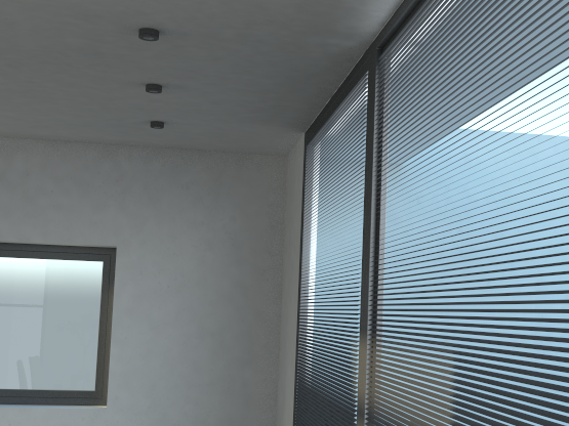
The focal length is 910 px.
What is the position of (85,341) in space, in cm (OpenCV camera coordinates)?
(-138, 90, 645)

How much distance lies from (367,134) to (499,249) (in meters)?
1.60

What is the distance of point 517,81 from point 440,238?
76 cm

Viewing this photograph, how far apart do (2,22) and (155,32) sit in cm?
61

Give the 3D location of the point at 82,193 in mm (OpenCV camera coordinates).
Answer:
(-1376, -136, 6335)

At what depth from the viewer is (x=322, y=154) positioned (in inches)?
192

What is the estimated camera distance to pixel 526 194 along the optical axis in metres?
2.01

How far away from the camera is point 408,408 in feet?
9.59

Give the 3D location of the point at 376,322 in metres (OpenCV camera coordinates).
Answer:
(0.35, 0.42, 3.45)

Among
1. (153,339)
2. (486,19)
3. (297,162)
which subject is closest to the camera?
(486,19)

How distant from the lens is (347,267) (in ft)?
13.0

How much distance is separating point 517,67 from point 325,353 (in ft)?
8.82

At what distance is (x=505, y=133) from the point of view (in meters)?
2.16

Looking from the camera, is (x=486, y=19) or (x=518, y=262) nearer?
(x=518, y=262)

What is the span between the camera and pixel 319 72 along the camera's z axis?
421 centimetres

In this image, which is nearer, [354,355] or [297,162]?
[354,355]

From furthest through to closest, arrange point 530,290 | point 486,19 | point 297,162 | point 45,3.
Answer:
point 297,162 > point 45,3 > point 486,19 > point 530,290

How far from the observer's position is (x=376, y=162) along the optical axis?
357 centimetres

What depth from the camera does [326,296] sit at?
15.0 ft

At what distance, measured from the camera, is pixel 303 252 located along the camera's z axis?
17.9 feet

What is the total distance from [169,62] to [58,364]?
2996 millimetres

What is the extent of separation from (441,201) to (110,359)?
4055mm

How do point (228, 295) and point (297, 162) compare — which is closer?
point (297, 162)
